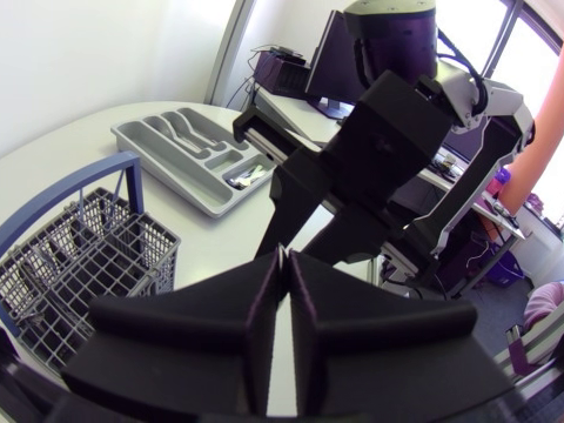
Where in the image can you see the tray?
(183, 140)

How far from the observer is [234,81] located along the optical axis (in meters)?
1.37

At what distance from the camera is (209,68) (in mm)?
1179

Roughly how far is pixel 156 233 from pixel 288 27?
210.9 centimetres

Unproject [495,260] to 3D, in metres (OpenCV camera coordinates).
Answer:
(1.533, 0.388, 1.451)

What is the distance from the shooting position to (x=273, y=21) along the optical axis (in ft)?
5.13

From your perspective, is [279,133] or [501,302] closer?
[279,133]

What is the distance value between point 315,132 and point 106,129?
821 millimetres

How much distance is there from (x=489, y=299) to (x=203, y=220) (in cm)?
253.7

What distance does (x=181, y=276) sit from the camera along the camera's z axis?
1.280ft

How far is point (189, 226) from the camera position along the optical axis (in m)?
0.47

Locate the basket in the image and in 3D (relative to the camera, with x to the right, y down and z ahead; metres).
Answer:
[73, 270], at (-0.214, 0.066, 0.209)

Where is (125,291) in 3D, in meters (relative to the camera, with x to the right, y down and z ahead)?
(-0.156, 0.083, 0.226)

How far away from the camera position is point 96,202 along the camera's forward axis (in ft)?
0.94

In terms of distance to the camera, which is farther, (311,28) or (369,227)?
(311,28)

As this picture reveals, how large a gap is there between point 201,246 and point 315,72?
1.04 meters

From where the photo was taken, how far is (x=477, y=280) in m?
1.61

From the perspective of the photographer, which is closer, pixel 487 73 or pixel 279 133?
pixel 279 133

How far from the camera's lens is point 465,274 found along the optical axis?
1493 mm
